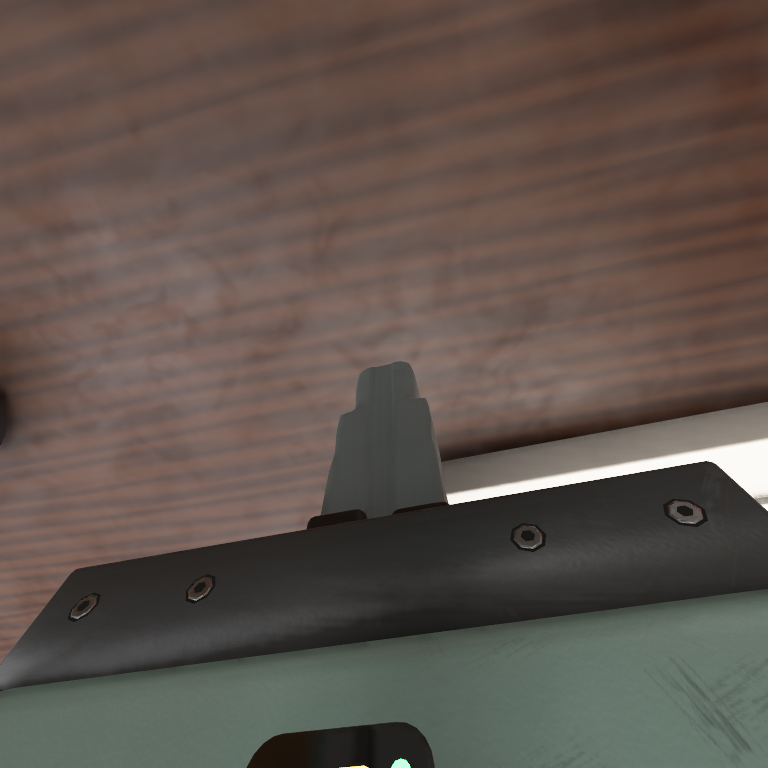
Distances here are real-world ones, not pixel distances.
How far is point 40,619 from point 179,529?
308 mm

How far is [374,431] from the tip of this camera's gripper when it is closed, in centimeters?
4.3

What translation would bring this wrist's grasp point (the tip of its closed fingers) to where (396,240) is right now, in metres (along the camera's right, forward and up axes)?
(0.005, 0.069, 0.081)

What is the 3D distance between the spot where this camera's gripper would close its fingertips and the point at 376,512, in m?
0.073

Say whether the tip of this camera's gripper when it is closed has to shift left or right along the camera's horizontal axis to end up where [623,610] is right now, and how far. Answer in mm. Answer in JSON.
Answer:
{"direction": "right", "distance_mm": 25}

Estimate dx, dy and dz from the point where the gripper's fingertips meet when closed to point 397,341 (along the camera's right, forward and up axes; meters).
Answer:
(0.006, 0.098, 0.028)

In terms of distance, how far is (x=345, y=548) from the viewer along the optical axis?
62 mm

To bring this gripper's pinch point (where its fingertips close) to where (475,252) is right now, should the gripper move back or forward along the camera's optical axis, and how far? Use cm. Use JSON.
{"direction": "forward", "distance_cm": 7.1}

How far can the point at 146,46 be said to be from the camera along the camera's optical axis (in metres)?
0.182

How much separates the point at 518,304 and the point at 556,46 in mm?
120

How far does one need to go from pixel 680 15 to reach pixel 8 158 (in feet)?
1.078

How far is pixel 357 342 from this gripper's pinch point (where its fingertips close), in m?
0.104

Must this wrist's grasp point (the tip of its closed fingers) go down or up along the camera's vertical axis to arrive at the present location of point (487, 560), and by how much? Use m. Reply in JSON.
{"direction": "down", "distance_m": 0.023}

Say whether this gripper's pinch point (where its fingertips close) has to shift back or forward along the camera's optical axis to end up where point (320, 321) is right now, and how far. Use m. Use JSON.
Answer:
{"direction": "forward", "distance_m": 0.093}

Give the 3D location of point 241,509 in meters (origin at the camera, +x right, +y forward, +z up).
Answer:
(-0.116, 0.324, -0.102)

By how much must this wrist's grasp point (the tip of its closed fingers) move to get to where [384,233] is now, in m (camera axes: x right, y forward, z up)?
(-0.002, 0.067, 0.084)

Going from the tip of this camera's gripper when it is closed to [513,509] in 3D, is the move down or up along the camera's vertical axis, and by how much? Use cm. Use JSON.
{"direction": "down", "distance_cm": 1.8}

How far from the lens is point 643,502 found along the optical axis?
0.184 feet

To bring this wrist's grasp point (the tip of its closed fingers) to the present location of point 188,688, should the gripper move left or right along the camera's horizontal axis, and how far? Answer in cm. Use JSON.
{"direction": "left", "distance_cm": 2.6}

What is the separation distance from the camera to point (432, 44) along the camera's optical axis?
0.181m
